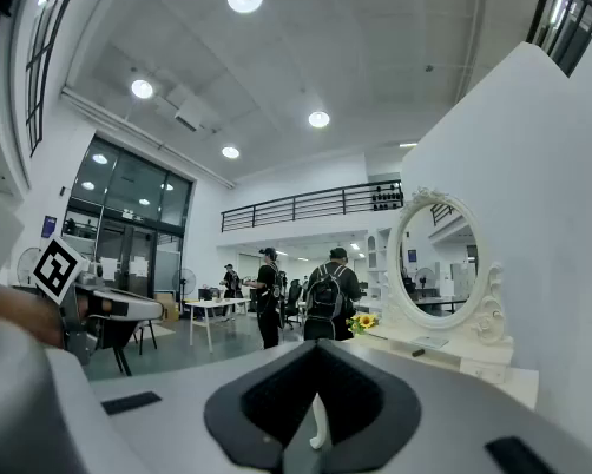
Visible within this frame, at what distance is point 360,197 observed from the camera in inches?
181.43

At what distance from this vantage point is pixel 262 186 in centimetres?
600.3

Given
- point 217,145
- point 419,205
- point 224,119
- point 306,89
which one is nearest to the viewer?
point 419,205

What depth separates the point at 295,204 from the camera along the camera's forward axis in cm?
533.2

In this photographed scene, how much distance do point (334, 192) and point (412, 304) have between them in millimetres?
4492

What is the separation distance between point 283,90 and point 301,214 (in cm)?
322.9

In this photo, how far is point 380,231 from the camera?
2.64 metres

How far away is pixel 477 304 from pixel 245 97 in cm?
535.9

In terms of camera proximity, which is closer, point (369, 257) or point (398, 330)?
point (398, 330)

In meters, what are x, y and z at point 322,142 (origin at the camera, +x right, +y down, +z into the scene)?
(0.719, -2.775, 4.895)

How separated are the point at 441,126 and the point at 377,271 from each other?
212.9 centimetres

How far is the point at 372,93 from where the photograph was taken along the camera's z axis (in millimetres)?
3494

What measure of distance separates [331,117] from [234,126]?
8.656 ft

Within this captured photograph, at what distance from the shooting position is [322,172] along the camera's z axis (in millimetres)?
5251

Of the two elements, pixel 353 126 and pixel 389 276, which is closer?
pixel 389 276

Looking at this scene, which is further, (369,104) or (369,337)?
(369,104)

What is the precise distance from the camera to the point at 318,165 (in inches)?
211.65

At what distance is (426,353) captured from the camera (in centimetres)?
62.4

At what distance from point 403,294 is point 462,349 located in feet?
1.39

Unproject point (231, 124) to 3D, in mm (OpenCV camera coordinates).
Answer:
(-1798, -3086, 4470)

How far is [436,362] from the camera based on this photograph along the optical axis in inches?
20.94

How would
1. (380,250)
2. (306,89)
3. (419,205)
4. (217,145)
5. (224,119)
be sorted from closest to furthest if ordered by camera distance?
1. (419,205)
2. (380,250)
3. (306,89)
4. (224,119)
5. (217,145)

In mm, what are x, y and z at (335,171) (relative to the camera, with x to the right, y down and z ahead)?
(1137, -1956, 5093)
